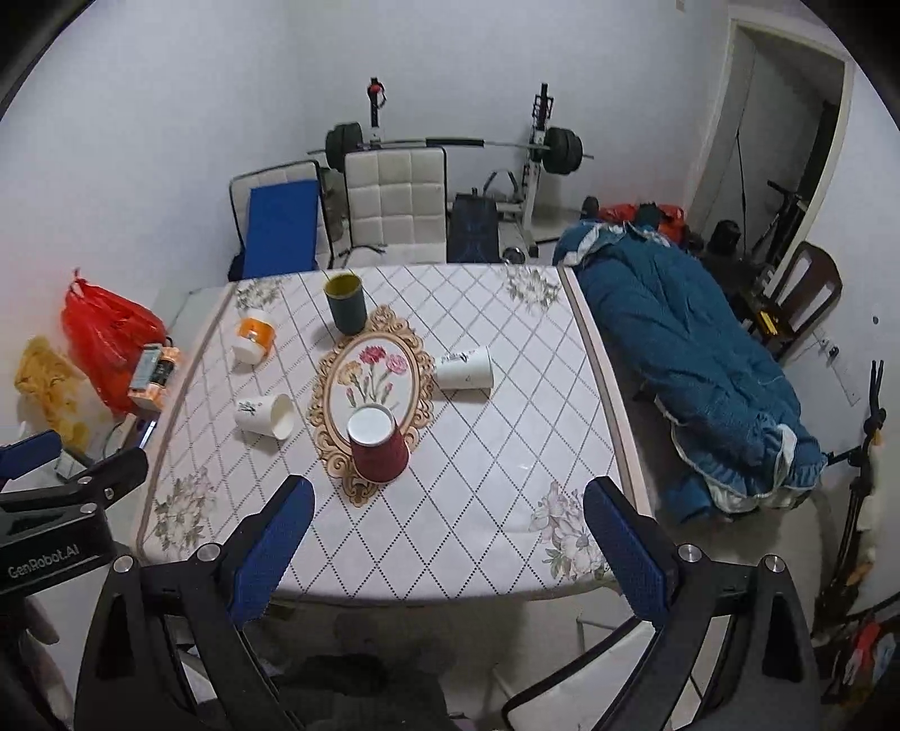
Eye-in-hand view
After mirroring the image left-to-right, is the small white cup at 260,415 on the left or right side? right
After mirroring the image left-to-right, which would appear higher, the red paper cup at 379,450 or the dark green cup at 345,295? the dark green cup
